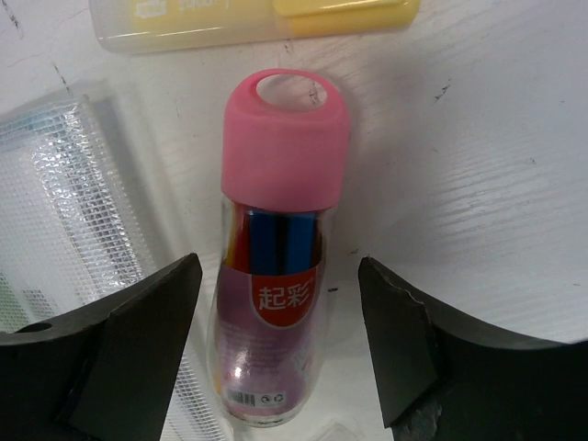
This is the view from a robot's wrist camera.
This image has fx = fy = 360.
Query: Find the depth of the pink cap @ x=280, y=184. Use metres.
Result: 0.110 m
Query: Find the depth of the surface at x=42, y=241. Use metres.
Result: 0.177 m
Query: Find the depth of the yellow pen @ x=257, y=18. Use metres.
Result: 0.120 m
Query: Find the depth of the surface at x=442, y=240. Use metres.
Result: 0.143 m
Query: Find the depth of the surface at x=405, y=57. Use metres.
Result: 0.124 m
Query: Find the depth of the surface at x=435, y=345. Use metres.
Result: 0.071 m
